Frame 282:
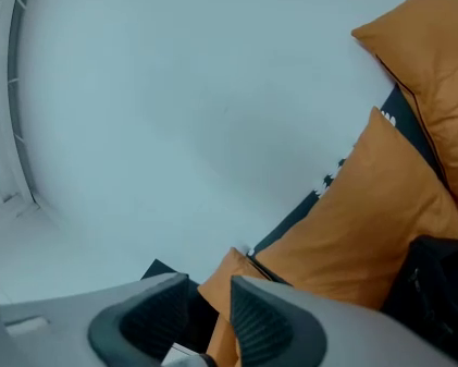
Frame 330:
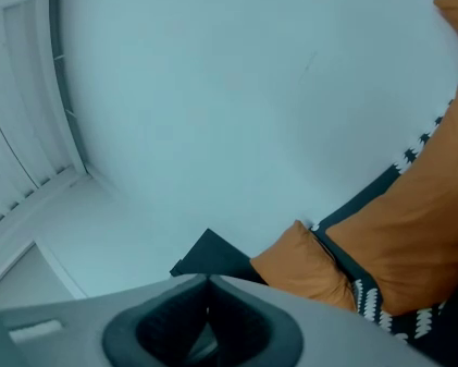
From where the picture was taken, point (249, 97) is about 53.9 centimetres away.
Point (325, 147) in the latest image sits 51.2 centimetres from the camera.
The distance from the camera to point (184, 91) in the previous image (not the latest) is 49.6 centimetres.
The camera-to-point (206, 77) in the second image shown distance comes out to 56.1 centimetres.
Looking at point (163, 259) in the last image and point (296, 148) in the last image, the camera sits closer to point (296, 148) in the last image.
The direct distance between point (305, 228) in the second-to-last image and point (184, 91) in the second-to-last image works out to 56.2 centimetres.
